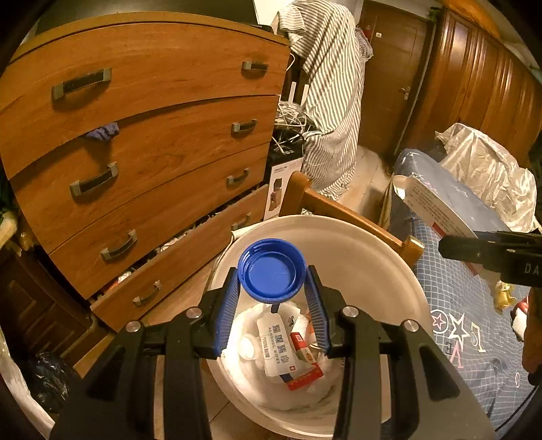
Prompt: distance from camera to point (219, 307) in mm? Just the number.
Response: 78

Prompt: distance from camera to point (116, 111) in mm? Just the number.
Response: 239

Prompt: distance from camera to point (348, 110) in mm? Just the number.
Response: 1089

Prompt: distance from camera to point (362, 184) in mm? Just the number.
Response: 1574

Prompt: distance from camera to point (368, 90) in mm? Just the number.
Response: 1883

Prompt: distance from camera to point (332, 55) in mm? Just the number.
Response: 855

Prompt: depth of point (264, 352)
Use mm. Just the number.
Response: 248

